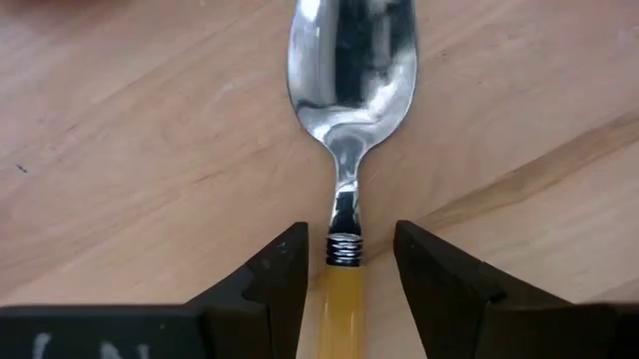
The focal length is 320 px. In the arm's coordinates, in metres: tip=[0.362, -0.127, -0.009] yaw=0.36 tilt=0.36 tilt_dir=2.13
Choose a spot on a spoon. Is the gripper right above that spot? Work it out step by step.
Spoon: pixel (351, 41)
Going straight down, the gripper lands at: (352, 238)
Error right in the image: about -0.001 m
Error up in the image: about 0.066 m
Image right, in the arm's axes = (cos(yaw), sin(yaw)) = (cos(0.36), sin(0.36)) = (0.936, 0.352)
Image up, in the arm's axes = (-sin(yaw), cos(yaw)) = (-0.352, 0.936)
Move = error right * image right + error up * image up = -0.001 * (0.936, 0.352) + 0.066 * (-0.352, 0.936) = (-0.024, 0.061) m
New position = tip + move = (0.362, -0.127) + (-0.024, 0.061) = (0.338, -0.066) m
Length of the move = sqrt((-0.024)^2 + 0.061^2) = 0.066 m
Lined up (within 0.02 m)? 0.066 >= 0.02, so no
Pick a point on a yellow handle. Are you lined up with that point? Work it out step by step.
Yellow handle: pixel (342, 318)
Going straight down, the gripper lands at: (352, 238)
Error right in the image: about -0.003 m
Error up in the image: about -0.028 m
Image right, in the arm's axes = (cos(yaw), sin(yaw)) = (cos(0.36), sin(0.36)) = (0.936, 0.352)
Image up, in the arm's axes = (-sin(yaw), cos(yaw)) = (-0.352, 0.936)
Move = error right * image right + error up * image up = -0.003 * (0.936, 0.352) + (-0.028) * (-0.352, 0.936) = (0.007, -0.027) m
New position = tip + move = (0.362, -0.127) + (0.007, -0.027) = (0.369, -0.154) m
Length of the move = sqrt(0.007^2 + (-0.027)^2) = 0.028 m
Lined up (within 0.02 m)? 0.028 >= 0.02, so no
